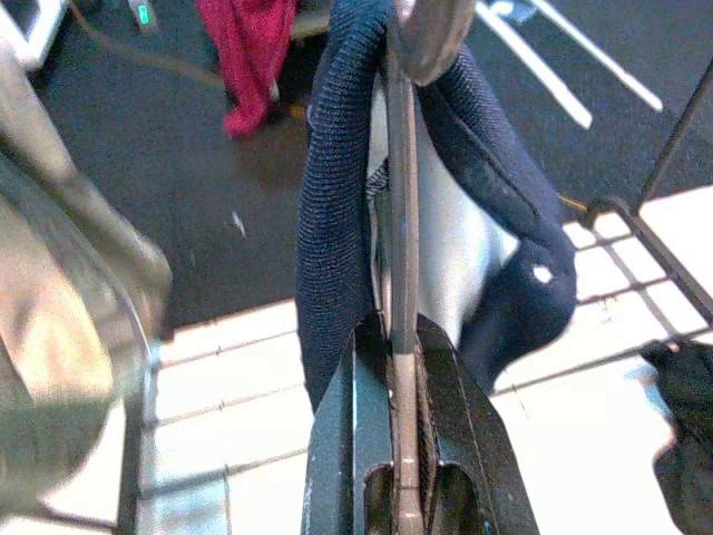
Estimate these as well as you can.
In this picture, how far from the camera is the spot at 339,69?
85 mm

Work out how far the spot at 671,478 is from the camera's viewpoint.
726 mm

Quick check: how far is the spot at 227,435 from the spot at 181,356?
202 mm

closer one? the spot at 181,356 / the spot at 406,513
the spot at 406,513

Based on this photo, what's the distance between the spot at 220,474 and the spot at 696,298?
886 mm

Can you estimate how far the spot at 671,478 is from the spot at 406,513?
881 mm

Give me the range from the camera to the spot at 227,435.
843 mm

Report the depth value at the spot at 696,298.
762 mm

